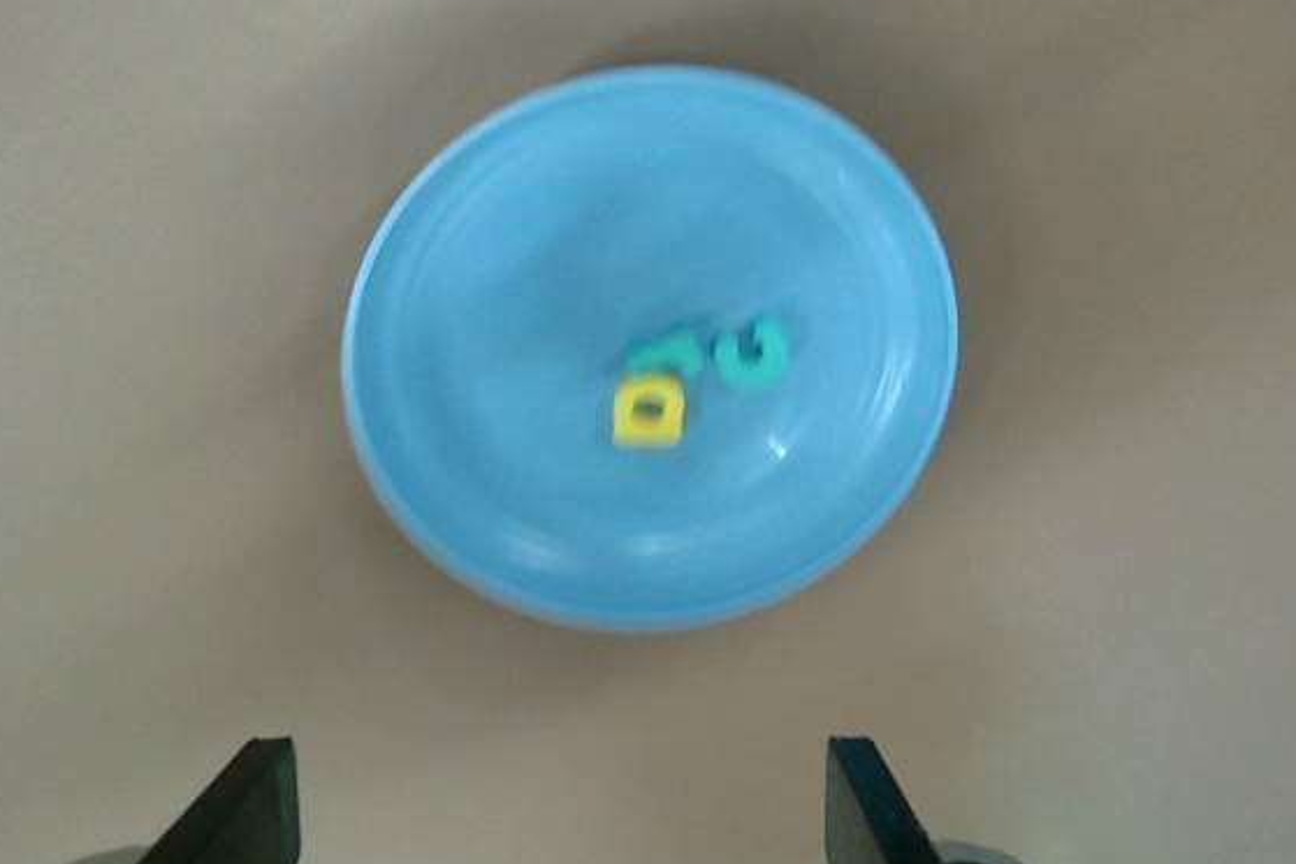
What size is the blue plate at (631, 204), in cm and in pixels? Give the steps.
True size: about 19.5 cm
Edges: (344, 347), (956, 347)
Size in the image = 956 - 344 = 612 px
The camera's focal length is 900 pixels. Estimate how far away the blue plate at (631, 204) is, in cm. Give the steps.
Distance from the camera = focal length * true size / size in the image = 900 * 19.5 / 612 = 28.7 cm
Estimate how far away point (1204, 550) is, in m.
0.38
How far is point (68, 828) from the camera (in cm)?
39.5
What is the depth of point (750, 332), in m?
0.31
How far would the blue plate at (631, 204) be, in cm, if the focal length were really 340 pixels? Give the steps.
Distance from the camera = focal length * true size / size in the image = 340 * 19.5 / 612 = 10.8 cm
